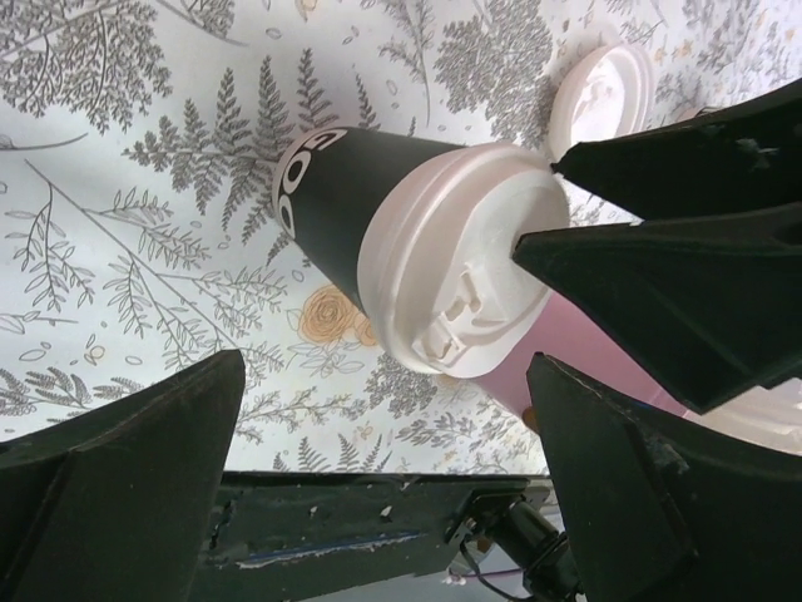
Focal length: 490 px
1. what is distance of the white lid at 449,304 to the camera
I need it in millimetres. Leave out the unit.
157
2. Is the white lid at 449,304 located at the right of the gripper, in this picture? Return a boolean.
True
